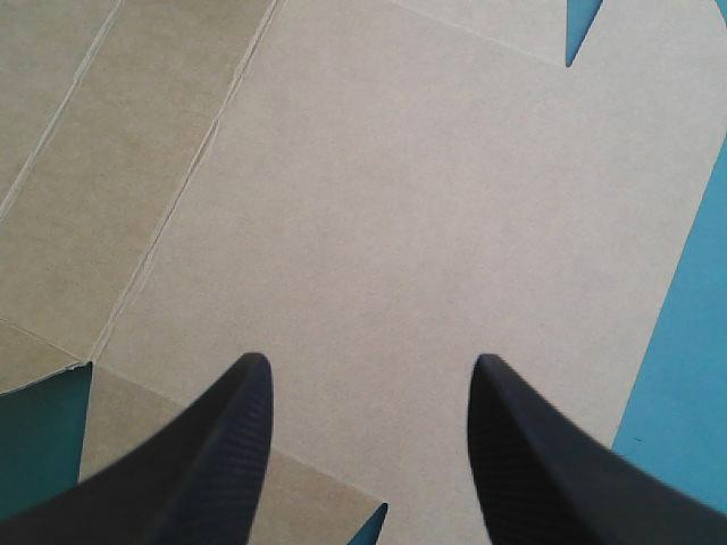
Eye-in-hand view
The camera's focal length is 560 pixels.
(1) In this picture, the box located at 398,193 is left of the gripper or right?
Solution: Right.
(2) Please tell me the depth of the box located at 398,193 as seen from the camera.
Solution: ~33.9cm.
